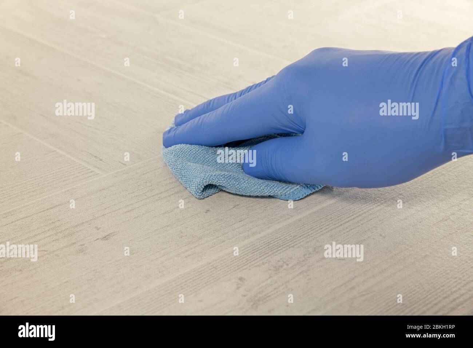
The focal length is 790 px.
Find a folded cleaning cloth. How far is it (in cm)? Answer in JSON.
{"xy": [226, 175], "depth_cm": 60.5}
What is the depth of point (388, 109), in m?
0.543
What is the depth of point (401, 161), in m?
0.549
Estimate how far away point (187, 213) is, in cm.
60.3
